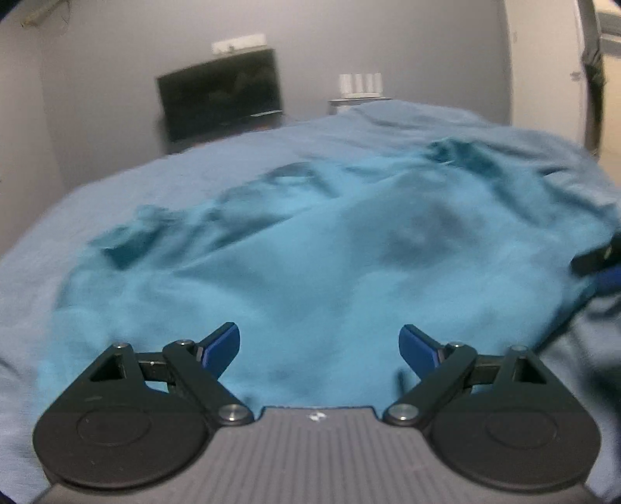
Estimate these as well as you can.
### Estimate how far from the lens the teal garment at pixel (330, 271) is.
27.0 cm

### hey which is further back, point (135, 48) or point (537, 123)
point (537, 123)

### Which one is more distant from the lens: point (159, 49) or point (486, 156)?
point (159, 49)

